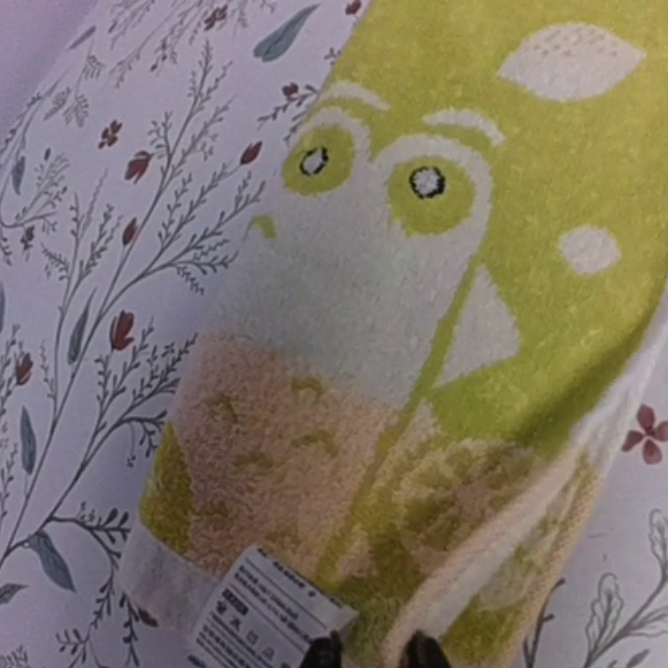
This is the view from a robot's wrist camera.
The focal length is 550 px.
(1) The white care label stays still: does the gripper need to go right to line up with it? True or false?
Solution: False
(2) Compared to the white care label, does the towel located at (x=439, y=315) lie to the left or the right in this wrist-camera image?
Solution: Right
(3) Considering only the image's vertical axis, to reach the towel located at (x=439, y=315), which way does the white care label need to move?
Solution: Up
